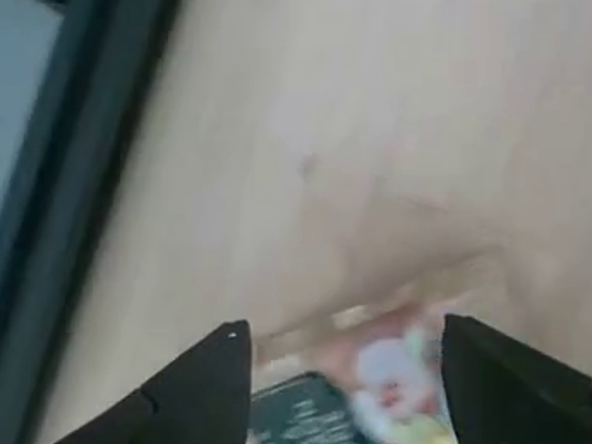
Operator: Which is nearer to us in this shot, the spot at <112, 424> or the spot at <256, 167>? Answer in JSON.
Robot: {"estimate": "spot at <112, 424>"}
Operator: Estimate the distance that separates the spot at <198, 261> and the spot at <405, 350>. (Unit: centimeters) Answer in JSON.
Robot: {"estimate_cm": 5.5}
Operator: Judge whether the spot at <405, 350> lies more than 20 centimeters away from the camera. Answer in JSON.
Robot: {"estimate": false}
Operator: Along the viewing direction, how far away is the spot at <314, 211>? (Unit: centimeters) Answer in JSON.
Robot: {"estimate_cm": 13.4}
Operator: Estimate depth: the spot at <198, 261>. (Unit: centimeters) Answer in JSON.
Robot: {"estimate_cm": 13.7}
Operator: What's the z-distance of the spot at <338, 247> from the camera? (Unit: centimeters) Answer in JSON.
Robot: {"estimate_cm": 13.4}
